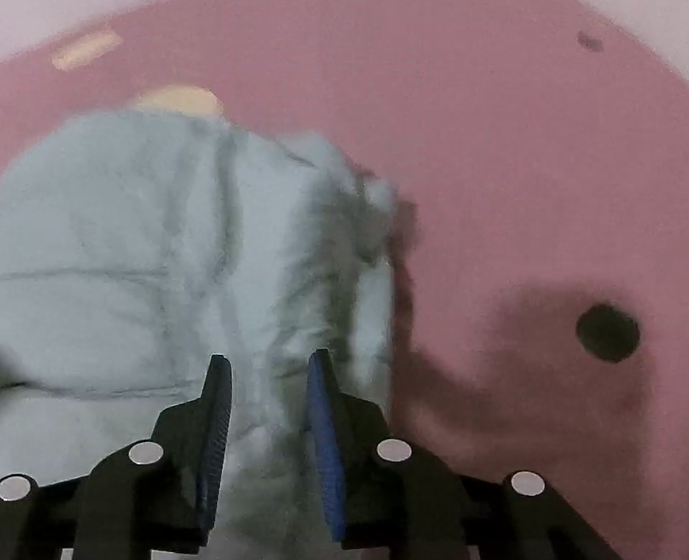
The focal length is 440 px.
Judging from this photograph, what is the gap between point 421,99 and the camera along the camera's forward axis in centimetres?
35.8

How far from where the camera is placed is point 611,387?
19.8 cm

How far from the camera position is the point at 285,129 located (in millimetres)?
345

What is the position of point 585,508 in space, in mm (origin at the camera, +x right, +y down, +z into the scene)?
(114, 102, 162)

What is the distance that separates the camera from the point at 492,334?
22.4 cm

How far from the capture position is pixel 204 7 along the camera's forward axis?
22.15 inches

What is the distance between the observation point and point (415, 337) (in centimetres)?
22.5

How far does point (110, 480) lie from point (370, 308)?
14.7 centimetres

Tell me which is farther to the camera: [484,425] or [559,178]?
[559,178]

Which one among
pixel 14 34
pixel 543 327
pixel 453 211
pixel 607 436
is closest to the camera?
pixel 607 436

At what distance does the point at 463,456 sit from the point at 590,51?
0.485m

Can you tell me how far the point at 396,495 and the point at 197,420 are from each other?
0.145ft

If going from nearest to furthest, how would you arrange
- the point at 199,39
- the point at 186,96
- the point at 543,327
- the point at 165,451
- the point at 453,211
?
the point at 165,451, the point at 543,327, the point at 453,211, the point at 186,96, the point at 199,39

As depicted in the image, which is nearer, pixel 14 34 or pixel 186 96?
pixel 186 96

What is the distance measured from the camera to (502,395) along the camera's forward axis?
7.99 inches

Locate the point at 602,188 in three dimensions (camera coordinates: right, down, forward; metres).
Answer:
(0.192, -0.063, 0.284)

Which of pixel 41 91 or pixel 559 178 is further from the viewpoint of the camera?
pixel 41 91

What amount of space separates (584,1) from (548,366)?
0.707 metres

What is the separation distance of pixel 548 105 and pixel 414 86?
4.95 inches

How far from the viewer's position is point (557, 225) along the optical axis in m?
0.266

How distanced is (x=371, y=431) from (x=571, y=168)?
0.289 m

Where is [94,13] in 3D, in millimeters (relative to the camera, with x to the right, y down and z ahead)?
(-433, -486, 607)

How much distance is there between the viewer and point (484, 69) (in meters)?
0.391
